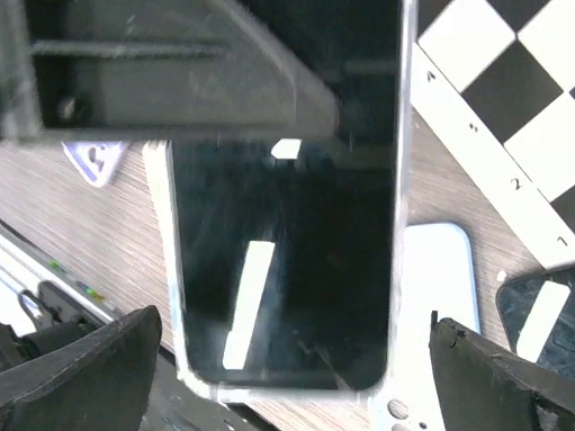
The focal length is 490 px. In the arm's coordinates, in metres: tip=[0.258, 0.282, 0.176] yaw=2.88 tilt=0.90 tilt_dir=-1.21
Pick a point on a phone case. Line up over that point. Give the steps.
Phone case: pixel (439, 288)
Spot straight below the gripper: (315, 316)
Gap right in the picture ≈ -0.012 m, after correcting for the viewing angle (in raw pixels, the point is right of the landing spot)
Gap up in the picture ≈ -0.019 m, after correcting for the viewing angle (in raw pixels, the point is above the landing spot)
Picture right, in the arm's axes = (cos(yaw), sin(yaw)) = (cos(2.88), sin(2.88)) = (-0.966, 0.259)
Picture up, in the arm's axes = (-sin(yaw), cos(yaw)) = (-0.259, -0.966)
Move = gap right × picture right + gap up × picture up = -0.012 × (-0.966, 0.259) + (-0.019) × (-0.259, -0.966) = (0.017, 0.015) m
Goal = tip + move = (0.258, 0.282) + (0.017, 0.015) = (0.275, 0.297) m
Distance to move = √(0.017² + 0.015²) = 0.023 m
Lined up before moving (within 0.02 m)? 0.023 ≥ 0.02, so no
